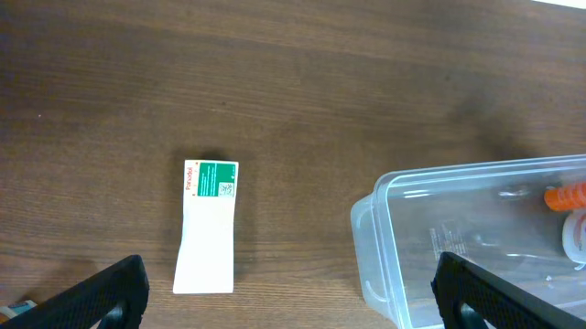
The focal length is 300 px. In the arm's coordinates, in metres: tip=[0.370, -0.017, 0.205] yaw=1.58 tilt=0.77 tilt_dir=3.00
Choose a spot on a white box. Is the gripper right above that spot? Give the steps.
White box: pixel (208, 225)
Spot straight below the gripper: (261, 261)
Gap right in the picture: about -0.050 m
Gap up in the picture: about 0.031 m
Picture right, in the arm's axes = (cos(yaw), sin(yaw)) = (cos(1.58), sin(1.58)) = (-0.009, 1.000)
Picture up, in the arm's axes = (-sin(yaw), cos(yaw)) = (-1.000, -0.009)
Move = gap right * picture right + gap up * picture up = -0.050 * (-0.009, 1.000) + 0.031 * (-1.000, -0.009) = (-0.031, -0.050) m
New position = tip + move = (0.370, -0.017) + (-0.031, -0.050) = (0.339, -0.067) m
Distance to move = sqrt((-0.031)^2 + (-0.050)^2) = 0.059 m
Lined up (within 0.02 m)? 0.059 >= 0.02, so no
